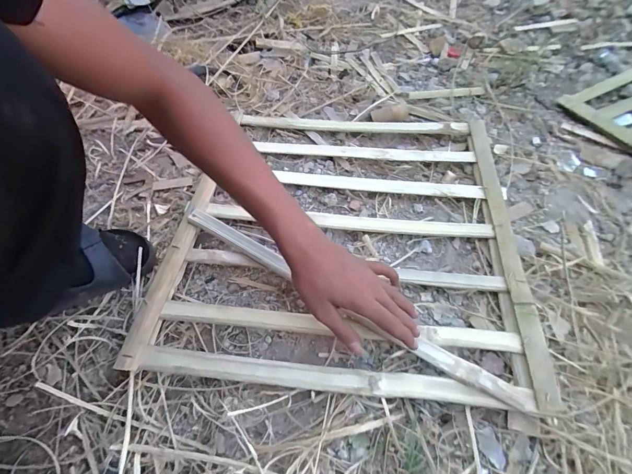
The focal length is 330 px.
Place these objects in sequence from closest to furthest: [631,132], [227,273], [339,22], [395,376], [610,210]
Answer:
[395,376]
[227,273]
[610,210]
[631,132]
[339,22]

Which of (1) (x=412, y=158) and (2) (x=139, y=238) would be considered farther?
(1) (x=412, y=158)

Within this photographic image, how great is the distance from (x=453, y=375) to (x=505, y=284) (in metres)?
0.154

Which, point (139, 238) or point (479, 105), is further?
point (479, 105)

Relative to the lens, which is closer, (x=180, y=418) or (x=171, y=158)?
(x=180, y=418)

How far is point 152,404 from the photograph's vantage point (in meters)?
0.398

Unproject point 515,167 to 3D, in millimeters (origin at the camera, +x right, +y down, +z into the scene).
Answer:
(366, -128, 609)

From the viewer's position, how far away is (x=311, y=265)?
340 millimetres

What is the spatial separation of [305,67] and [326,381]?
66.5cm

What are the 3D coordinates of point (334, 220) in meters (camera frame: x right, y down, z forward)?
(0.029, -0.026, 0.520)

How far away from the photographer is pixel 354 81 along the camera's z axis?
731 millimetres

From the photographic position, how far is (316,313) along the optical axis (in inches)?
13.77

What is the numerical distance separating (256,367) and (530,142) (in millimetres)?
653

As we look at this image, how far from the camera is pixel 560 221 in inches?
20.94

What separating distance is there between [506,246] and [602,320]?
0.478 feet

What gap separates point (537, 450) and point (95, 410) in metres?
0.505

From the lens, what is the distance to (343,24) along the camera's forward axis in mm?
829

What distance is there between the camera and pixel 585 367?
406mm

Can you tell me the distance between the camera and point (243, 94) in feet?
2.278

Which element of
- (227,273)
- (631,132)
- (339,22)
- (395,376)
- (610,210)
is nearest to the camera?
(395,376)

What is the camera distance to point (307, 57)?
2.495ft

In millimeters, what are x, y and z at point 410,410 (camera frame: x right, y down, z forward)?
(112, 205, 390)

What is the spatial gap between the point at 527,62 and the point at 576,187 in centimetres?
37.2
